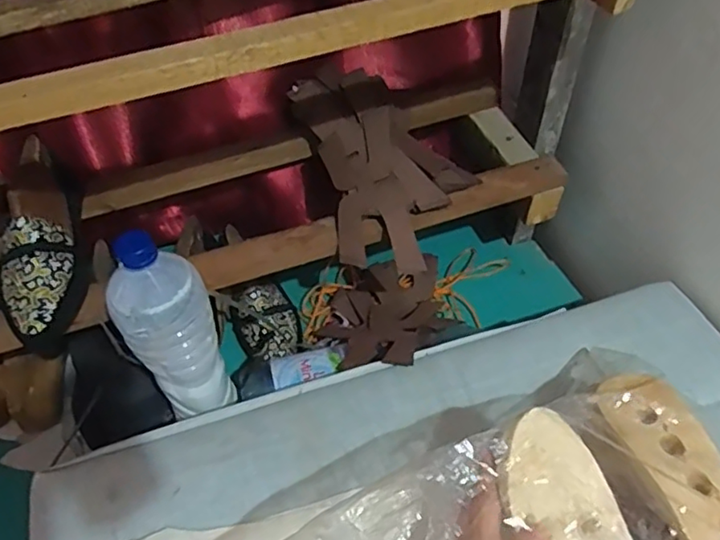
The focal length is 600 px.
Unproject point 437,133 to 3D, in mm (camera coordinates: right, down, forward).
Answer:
(115, -203, 895)

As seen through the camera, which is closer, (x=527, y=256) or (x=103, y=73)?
(x=103, y=73)

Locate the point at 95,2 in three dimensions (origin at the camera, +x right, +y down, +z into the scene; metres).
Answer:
(-0.236, -0.238, 0.527)

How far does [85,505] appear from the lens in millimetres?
515

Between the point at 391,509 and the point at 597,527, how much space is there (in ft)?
0.490

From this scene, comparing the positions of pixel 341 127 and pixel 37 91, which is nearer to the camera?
pixel 37 91

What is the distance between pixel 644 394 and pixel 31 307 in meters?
0.529

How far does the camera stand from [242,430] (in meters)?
0.560

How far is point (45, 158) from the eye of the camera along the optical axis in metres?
0.643

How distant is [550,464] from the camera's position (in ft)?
1.389

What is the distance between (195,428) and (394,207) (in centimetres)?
30.7

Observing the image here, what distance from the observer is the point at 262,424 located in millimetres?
563

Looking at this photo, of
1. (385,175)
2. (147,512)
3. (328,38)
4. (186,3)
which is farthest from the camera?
(385,175)

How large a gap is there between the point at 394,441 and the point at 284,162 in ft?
1.261

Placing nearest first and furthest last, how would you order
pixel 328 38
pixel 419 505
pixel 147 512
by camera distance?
pixel 419 505 → pixel 328 38 → pixel 147 512

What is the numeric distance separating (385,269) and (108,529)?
0.485 meters

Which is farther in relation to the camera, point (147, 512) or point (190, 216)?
point (190, 216)

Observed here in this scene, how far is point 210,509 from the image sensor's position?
510mm

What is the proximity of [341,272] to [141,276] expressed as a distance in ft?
1.302

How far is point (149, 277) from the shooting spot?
50.8 centimetres

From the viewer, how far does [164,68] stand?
418 mm

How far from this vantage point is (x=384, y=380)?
23.50 inches

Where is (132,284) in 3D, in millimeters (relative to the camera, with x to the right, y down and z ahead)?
(-196, 13, 509)
